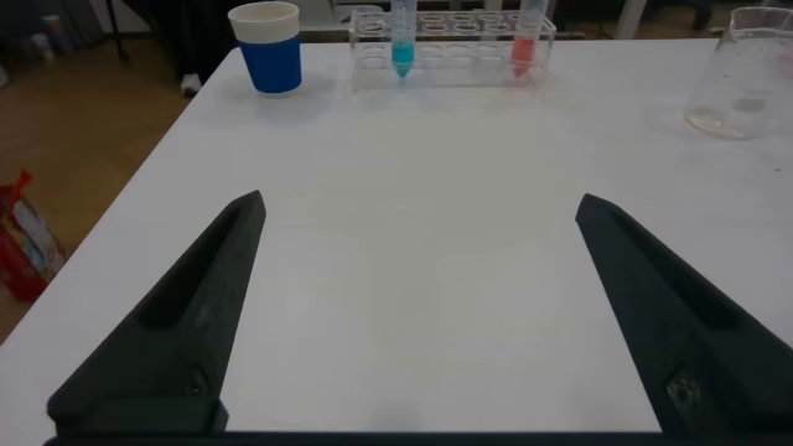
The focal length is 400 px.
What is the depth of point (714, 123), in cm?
40.8
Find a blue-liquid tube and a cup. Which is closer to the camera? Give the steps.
Blue-liquid tube: at (403, 48), depth: about 46.8 cm
Cup: at (265, 24), depth: about 41.5 cm
Comparison: 41.5 < 46.8
Closer to the camera: cup
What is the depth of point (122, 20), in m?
2.723
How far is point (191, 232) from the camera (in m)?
0.320
